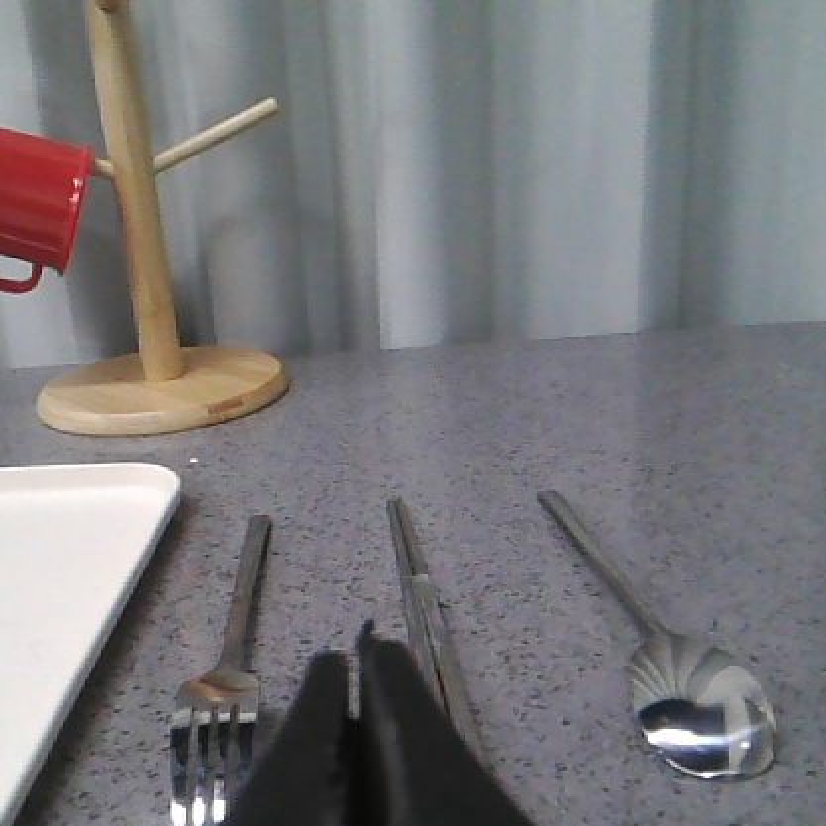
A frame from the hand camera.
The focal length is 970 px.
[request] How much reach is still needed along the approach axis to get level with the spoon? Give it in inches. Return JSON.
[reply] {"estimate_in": 5.0}
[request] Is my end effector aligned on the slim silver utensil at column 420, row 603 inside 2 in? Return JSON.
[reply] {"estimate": false}
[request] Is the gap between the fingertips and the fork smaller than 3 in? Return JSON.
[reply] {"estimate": false}
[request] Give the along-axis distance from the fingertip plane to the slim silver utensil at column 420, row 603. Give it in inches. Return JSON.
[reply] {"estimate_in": 8.1}
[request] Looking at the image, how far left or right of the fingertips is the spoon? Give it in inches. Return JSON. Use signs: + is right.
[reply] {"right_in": 3.7}
